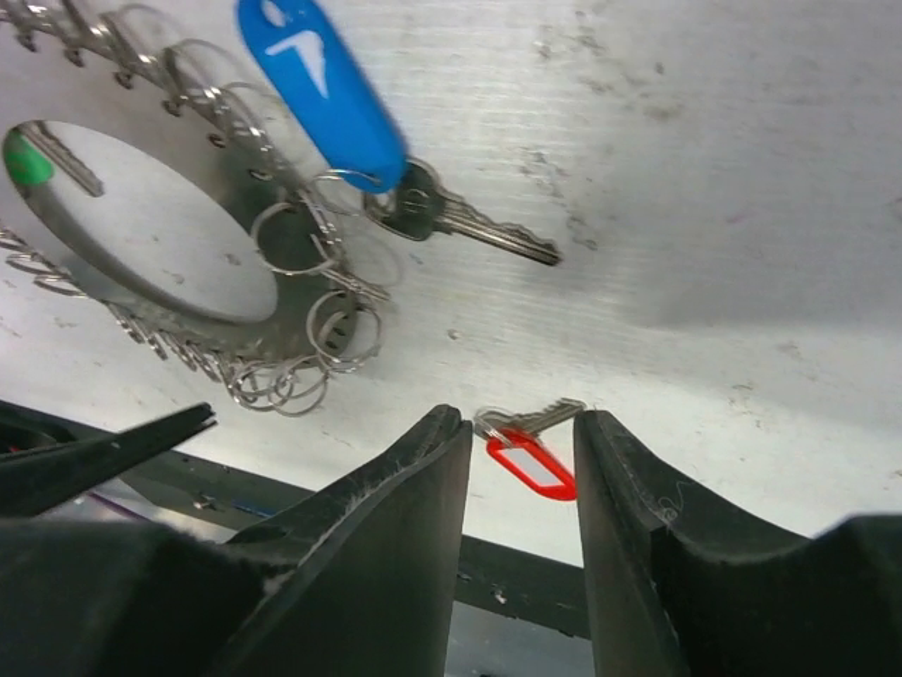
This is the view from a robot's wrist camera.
Placing a thin print of this photo face up on a lightbox and looking down, which side would the green tag seen at x=31, y=169 appear on: right or left? -> left
Suppose a depth sensor read the blue-tagged key seen at x=292, y=41 as exactly as far away as the green tag seen at x=31, y=169, and the reading for the green tag seen at x=31, y=169 was accurate. Was the reading for the blue-tagged key seen at x=292, y=41 too high or too low? -> too high
Packing a shelf left to right in the order shown in the photo, does the green tag seen at x=31, y=169 go in after or before the red tag seen at x=524, y=457? -> before
Moving straight at a fixed speed, which of the red tag seen at x=524, y=457 or the blue-tagged key seen at x=292, y=41 would take the camera more seconds to touch? -> the red tag
Hauling the blue-tagged key seen at x=292, y=41 over to the red tag seen at x=524, y=457, which side of the blue-tagged key seen at x=292, y=41 is the trailing side, left or right? -> left
